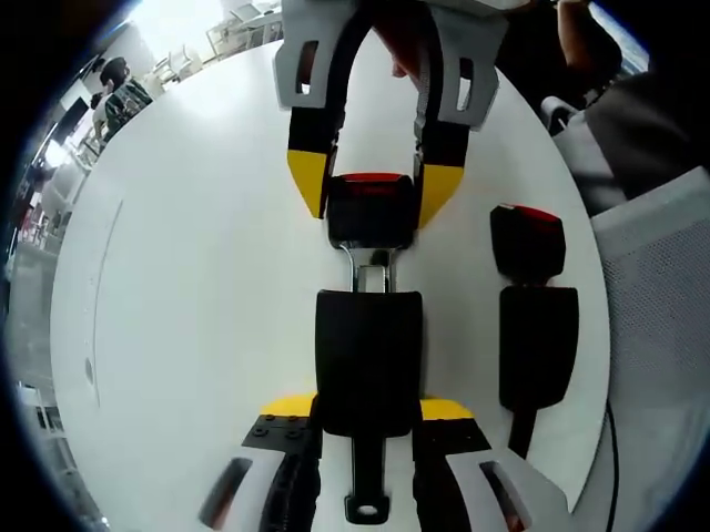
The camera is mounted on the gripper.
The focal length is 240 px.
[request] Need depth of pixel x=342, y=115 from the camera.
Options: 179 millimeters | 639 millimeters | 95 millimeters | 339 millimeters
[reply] 95 millimeters
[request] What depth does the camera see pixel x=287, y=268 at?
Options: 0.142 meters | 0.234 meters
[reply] 0.142 meters
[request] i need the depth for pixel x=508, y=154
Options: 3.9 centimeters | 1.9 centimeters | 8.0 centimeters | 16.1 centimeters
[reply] 16.1 centimeters
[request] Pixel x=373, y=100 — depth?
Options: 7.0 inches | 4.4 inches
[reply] 7.0 inches
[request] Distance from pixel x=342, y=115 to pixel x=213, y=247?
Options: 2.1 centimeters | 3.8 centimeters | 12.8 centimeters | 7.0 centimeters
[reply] 12.8 centimeters
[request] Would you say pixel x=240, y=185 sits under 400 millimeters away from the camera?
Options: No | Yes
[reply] Yes
